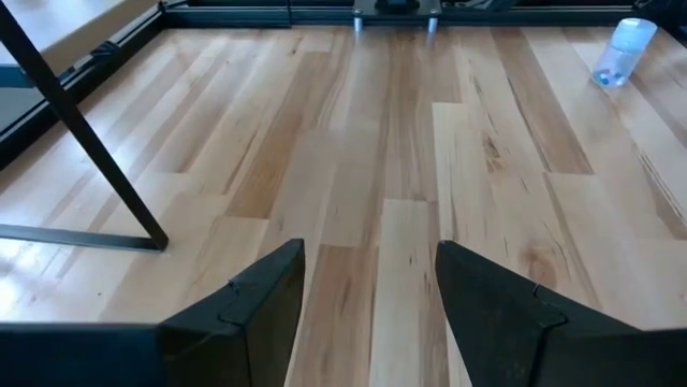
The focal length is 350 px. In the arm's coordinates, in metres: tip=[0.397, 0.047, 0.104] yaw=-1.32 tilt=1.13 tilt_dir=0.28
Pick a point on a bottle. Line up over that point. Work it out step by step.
Bottle: at (636, 30)
Where the gripper would land: (376, 379)
Error right in the image ≈ 0.271 m
Error up in the image ≈ 0.291 m
Image right, in the arm's axes = (cos(yaw), sin(yaw)) = (cos(-1.32), sin(-1.32)) = (0.248, -0.969)
Image up, in the arm's axes = (-sin(yaw), cos(yaw)) = (0.969, 0.248)
Move = error right · image right + error up · image up = 0.271 · (0.248, -0.969) + 0.291 · (0.969, 0.248) = (0.349, -0.190) m
Target = tip + move = (0.397, 0.047) + (0.349, -0.190) = (0.746, -0.143) m
Length of the move = √(0.349² + (-0.190)²) = 0.397 m
Lined up to begin with (within 0.02 m)? 0.397 ≥ 0.02, so no
